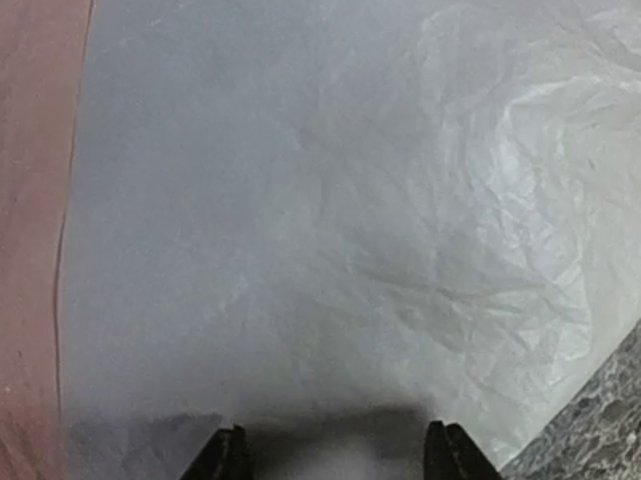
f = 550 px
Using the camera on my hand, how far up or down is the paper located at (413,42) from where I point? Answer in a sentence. You need 66 mm up.
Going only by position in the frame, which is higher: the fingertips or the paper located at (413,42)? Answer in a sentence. In the frame, the paper located at (413,42) appears higher than the fingertips.
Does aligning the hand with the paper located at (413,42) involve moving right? Yes
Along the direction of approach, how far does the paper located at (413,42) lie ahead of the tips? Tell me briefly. 41 mm along the approach axis.
